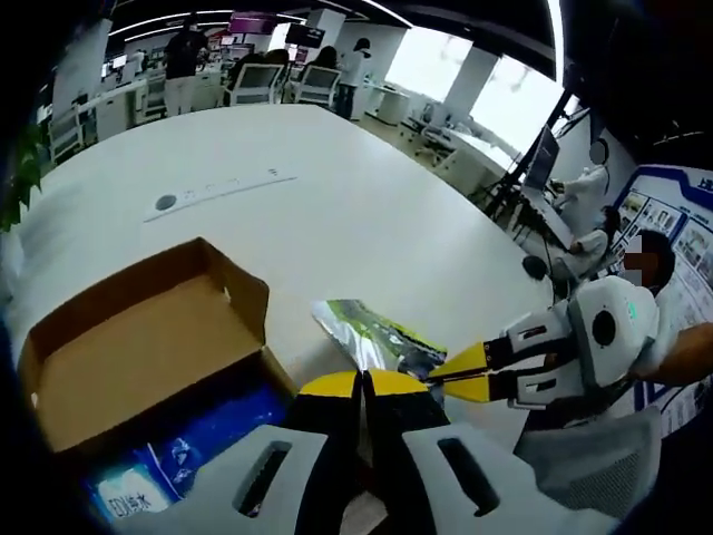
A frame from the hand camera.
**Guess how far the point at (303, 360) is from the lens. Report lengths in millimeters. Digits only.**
211

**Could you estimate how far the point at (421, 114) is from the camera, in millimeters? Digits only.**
3900

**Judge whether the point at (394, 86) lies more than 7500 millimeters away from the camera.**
no

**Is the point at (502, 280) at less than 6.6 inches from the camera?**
no

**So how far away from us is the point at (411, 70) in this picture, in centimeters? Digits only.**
381.2

